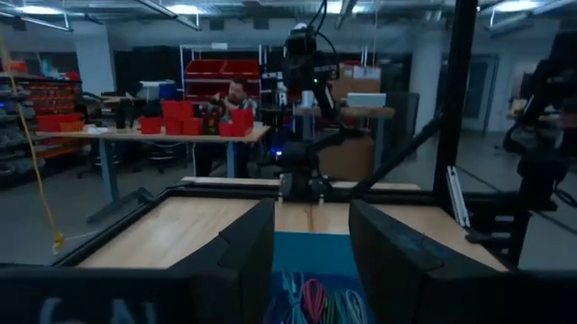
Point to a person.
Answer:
[236, 94]

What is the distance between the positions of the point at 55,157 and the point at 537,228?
5837mm

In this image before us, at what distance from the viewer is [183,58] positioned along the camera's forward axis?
4.94 meters

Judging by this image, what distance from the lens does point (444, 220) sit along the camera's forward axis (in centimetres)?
68.7

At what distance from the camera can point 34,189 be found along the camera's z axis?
3.56 metres

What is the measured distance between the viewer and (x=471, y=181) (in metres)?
3.55

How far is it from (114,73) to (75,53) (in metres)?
0.80

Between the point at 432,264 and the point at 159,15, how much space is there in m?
6.09

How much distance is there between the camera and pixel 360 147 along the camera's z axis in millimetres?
2520

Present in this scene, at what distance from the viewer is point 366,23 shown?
491.9 cm

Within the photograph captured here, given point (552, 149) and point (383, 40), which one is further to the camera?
point (383, 40)

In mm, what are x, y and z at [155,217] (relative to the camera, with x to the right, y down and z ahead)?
(-319, 124, 686)

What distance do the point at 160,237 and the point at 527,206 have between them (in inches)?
35.01

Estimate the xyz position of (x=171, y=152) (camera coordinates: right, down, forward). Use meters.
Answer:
(-1.798, -0.185, 4.409)

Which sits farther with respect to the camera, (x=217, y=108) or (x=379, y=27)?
(x=379, y=27)

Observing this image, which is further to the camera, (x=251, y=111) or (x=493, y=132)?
(x=493, y=132)

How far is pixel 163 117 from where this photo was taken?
245.9 centimetres

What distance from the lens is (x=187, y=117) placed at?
241.6cm
